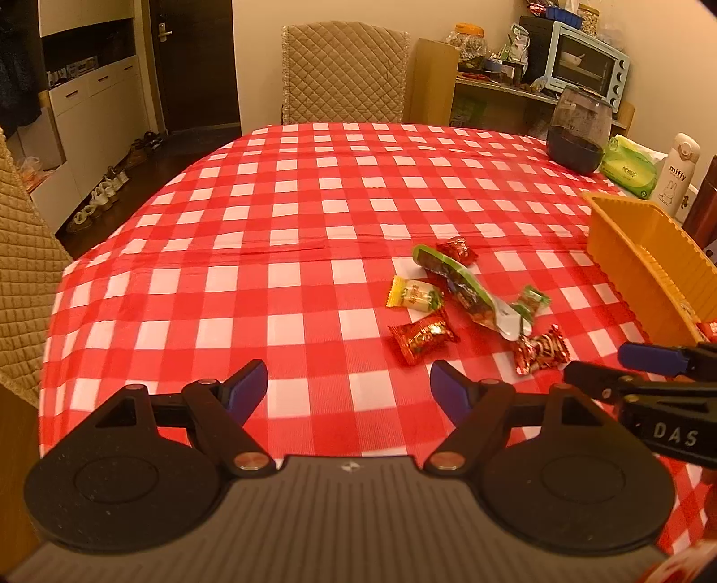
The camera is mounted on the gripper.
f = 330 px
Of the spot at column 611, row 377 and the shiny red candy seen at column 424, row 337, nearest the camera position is the spot at column 611, row 377.
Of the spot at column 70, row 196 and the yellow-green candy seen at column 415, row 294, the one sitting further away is the spot at column 70, row 196.
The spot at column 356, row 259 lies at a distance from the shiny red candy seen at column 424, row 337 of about 10.4 centimeters.
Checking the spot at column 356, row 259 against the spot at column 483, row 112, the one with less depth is the spot at column 356, row 259.
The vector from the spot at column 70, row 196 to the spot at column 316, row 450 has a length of 222.8 centimeters.
